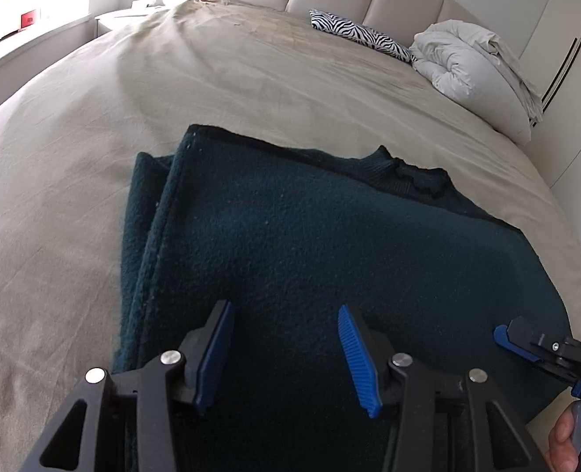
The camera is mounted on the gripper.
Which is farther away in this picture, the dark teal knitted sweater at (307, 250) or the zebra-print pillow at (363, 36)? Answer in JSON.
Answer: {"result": "zebra-print pillow"}
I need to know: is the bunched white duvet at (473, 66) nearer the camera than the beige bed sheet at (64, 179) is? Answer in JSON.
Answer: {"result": false}
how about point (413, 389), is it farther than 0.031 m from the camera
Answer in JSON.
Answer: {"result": true}
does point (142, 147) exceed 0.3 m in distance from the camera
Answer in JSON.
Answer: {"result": false}
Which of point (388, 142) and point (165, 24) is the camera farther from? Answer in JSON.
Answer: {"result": "point (165, 24)"}
